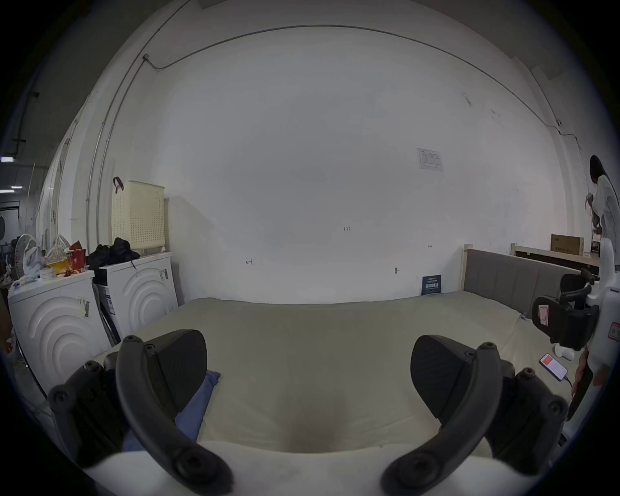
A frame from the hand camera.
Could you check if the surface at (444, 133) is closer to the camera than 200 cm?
Yes.
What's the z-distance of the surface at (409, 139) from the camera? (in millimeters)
Around 1045 mm.
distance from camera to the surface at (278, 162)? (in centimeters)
Around 109.2 cm.
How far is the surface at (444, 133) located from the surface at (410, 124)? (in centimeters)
Around 32.5 cm.
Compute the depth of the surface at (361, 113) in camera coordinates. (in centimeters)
Around 103.4 cm.
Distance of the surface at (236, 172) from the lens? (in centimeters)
Around 110.5 cm.
